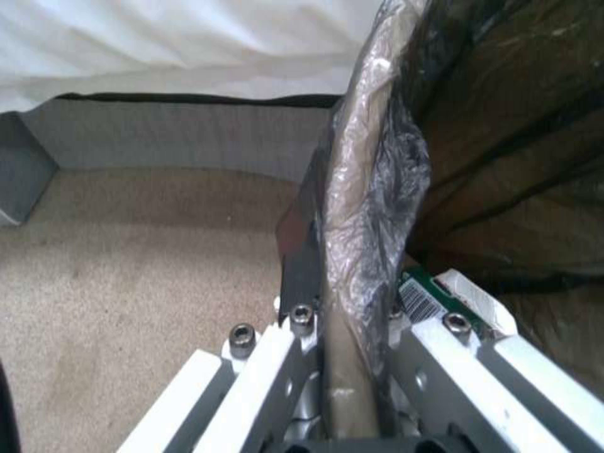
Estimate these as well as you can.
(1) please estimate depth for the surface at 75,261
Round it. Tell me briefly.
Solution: 20 inches or so.
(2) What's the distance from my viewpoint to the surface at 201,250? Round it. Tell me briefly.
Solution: Around 21 inches.
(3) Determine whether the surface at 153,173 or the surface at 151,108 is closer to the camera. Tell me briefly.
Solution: The surface at 151,108, it seems.
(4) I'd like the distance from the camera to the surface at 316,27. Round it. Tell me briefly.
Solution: 11 inches, roughly.
